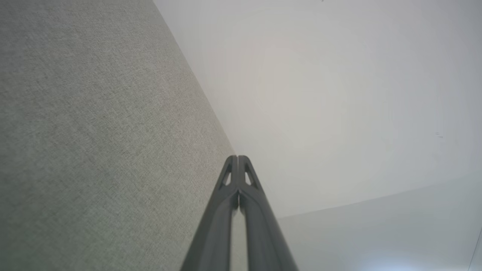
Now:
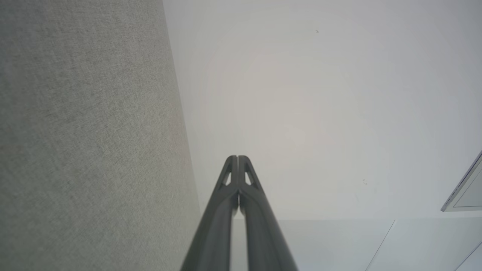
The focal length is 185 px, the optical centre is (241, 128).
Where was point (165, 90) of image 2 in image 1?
[200, 110]
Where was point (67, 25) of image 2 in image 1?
[116, 87]
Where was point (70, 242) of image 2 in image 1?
[162, 244]
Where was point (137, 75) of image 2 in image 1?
[174, 106]
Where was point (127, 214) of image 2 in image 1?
[198, 218]
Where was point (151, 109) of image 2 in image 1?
[193, 129]
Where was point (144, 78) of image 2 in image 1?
[180, 107]
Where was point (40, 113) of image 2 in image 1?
[118, 153]
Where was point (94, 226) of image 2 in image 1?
[176, 230]
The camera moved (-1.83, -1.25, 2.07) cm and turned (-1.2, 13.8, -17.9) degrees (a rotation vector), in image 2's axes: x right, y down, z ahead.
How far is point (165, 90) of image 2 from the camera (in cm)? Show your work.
In image 1: (200, 110)
Lens distortion: small
Corrected for the turn = (200, 110) rotated by (1.2, -13.8, 17.9) degrees = (159, 84)
Shift in x = 159 - 165 = -6 px, too small to triangulate
Estimated depth ~ 31.0 cm
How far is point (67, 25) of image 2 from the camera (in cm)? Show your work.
In image 1: (116, 87)
Lens distortion: too large to triangulate
Estimated depth ~ 13.7 cm
